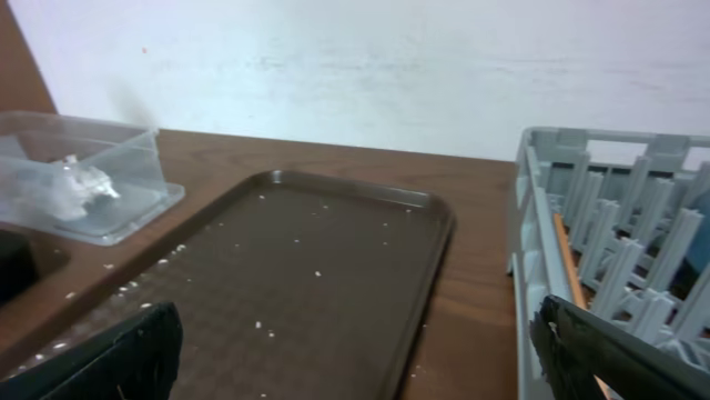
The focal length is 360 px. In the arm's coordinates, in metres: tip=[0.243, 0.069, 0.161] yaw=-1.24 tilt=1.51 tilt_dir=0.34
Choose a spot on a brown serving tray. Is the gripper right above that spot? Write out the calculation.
Brown serving tray: at (290, 279)
Spot straight below the gripper: below the picture
Error right in the picture ~ -0.074 m
Error up in the picture ~ 0.212 m
Picture right, in the arm's axes = (cos(yaw), sin(yaw)) = (cos(-1.24), sin(-1.24)) = (0.325, -0.946)
Picture up, in the arm's axes = (-sin(yaw), cos(yaw)) = (0.946, 0.325)
Move = error right * picture right + error up * picture up = -0.074 * (0.325, -0.946) + 0.212 * (0.946, 0.325) = (0.177, 0.139) m
Goal = tip + move = (0.243, 0.069) + (0.177, 0.139) = (0.420, 0.208) m
Length of the move = sqrt(0.177**2 + 0.139**2) = 0.225 m
Lined up (within 0.02 m)? 0.225 >= 0.02, so no
